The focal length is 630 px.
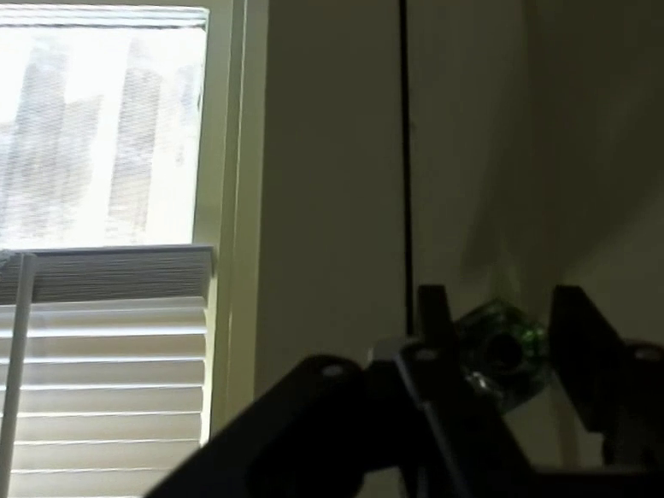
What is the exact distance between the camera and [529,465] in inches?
3.40

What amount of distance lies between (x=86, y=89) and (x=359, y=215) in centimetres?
54.6

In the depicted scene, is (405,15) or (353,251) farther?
(405,15)

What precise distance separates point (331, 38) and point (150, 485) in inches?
15.88

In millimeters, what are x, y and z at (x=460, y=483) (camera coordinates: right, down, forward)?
(17, 31, 82)

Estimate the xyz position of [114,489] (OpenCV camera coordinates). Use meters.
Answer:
(-0.166, 0.184, 0.491)

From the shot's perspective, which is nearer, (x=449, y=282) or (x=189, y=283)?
(x=449, y=282)

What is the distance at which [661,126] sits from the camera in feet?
0.68

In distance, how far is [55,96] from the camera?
0.65 m

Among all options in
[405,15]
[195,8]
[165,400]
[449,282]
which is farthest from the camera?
[195,8]

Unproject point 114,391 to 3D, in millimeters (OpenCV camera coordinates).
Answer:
(-170, 113, 507)

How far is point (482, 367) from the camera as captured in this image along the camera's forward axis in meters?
0.16

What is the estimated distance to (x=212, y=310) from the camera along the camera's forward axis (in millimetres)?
522

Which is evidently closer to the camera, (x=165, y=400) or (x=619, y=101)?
(x=619, y=101)

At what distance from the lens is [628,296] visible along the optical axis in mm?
190

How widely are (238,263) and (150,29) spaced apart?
1.004ft

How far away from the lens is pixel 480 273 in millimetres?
190

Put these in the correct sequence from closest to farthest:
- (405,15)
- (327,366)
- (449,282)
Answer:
(327,366) < (449,282) < (405,15)

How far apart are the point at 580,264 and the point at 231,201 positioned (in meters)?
0.39

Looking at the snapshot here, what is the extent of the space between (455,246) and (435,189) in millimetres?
20

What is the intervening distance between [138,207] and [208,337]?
0.543 ft

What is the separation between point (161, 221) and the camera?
600 mm

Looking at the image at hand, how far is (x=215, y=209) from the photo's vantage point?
1.885 ft
